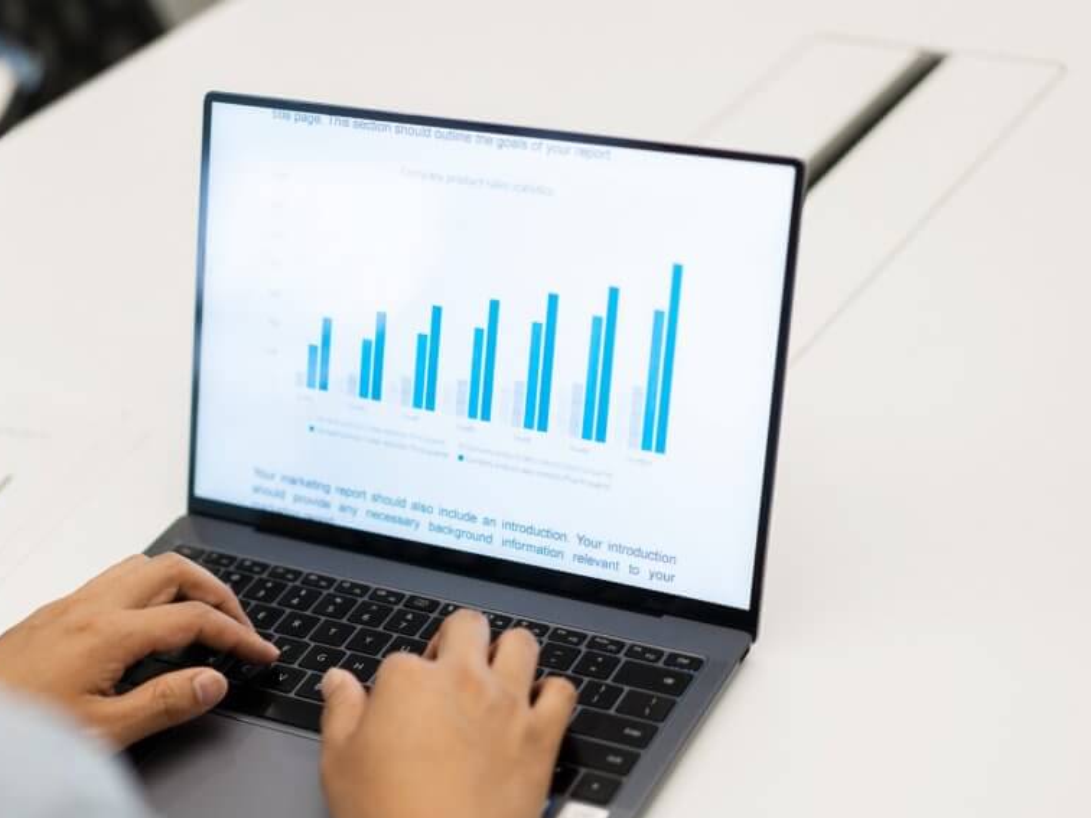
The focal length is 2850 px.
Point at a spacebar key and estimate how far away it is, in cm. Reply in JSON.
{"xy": [274, 709], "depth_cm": 121.7}
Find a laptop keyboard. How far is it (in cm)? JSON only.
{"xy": [412, 625], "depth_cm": 126.3}
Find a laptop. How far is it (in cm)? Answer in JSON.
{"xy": [472, 447], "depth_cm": 128.4}
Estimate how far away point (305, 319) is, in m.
1.310
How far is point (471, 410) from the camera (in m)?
1.281
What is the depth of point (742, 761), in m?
1.188
